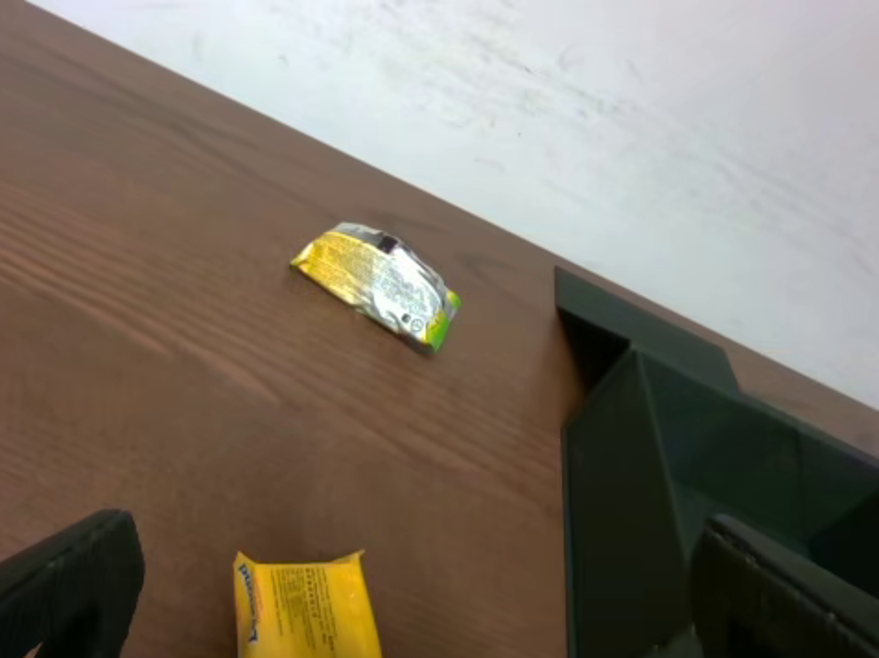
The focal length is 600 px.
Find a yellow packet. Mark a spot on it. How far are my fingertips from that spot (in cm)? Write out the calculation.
Where the fingertips would meet: pixel (406, 543), depth ≈ 9.5 cm
Yellow packet: pixel (303, 601), depth ≈ 21.8 cm
Forward = object depth − fingertip depth = 21.8 − 9.5 = 12.3 cm
Right of the fingertips ≈ -3.9 cm
Down from the fingertips ≈ 6.5 cm
Distance = √(forward² + right² + down²) = √(12.3² + (-3.9)² + 6.5²) = 14.4 cm
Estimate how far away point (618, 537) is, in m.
0.29
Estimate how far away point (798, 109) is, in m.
0.54
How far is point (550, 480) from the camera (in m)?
0.37
